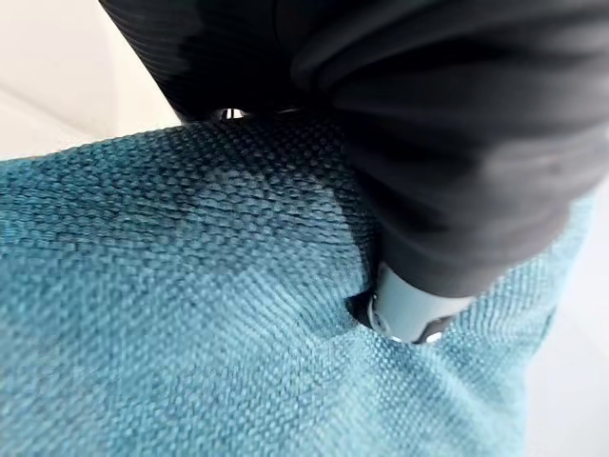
- dist the spot at pixel (284, 157) to the spot at pixel (311, 264) (centimeters): 3
- camera range to the spot at pixel (325, 392) (centimeters): 9
- camera depth of the spot at pixel (343, 187) (centimeters): 7
